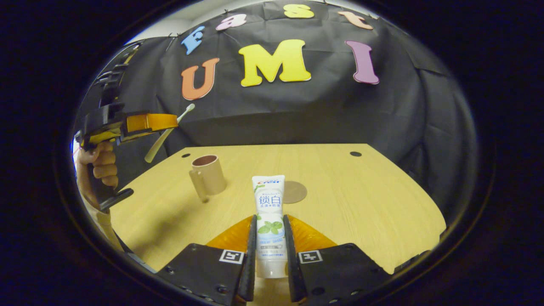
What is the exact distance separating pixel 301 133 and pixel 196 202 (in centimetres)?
53.9

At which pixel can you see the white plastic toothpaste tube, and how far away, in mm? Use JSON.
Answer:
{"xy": [269, 212], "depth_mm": 128}

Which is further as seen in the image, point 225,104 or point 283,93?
point 225,104

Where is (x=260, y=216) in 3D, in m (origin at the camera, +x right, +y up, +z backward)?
(-0.012, -0.069, -0.126)

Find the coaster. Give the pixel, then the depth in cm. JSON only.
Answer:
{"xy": [294, 192], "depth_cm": 32.1}

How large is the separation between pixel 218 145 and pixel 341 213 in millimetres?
723

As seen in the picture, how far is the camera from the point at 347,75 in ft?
1.38

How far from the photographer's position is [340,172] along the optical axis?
383mm

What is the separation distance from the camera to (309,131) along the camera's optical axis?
0.62 m

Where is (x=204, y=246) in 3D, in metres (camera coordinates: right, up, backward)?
(-0.047, -0.070, -0.065)

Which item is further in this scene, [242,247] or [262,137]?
[262,137]

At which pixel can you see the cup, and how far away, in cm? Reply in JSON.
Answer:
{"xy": [208, 174], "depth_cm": 31.0}

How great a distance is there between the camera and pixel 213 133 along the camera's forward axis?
0.72 metres

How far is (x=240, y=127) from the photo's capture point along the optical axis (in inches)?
26.55

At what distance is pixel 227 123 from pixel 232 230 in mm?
662

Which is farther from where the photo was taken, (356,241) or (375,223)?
(375,223)

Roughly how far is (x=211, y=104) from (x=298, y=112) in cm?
47.2

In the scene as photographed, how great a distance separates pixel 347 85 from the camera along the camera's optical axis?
447mm

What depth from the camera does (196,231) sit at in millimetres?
206

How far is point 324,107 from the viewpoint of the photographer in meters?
0.54
